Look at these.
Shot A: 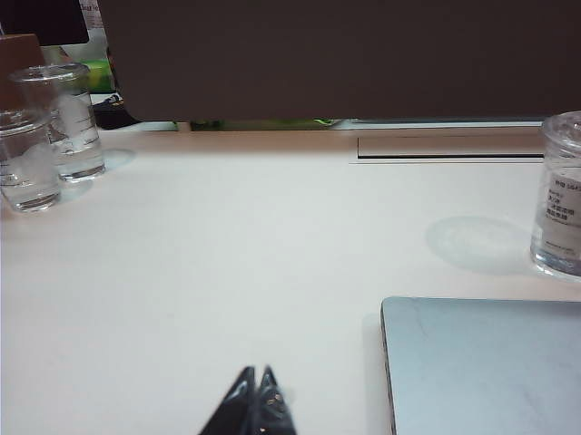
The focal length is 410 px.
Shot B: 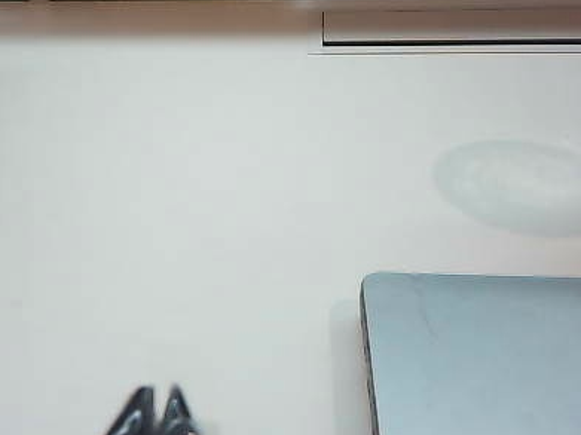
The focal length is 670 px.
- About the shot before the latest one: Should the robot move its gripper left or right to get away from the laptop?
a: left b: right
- a
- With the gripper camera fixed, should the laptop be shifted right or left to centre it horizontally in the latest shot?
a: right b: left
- b
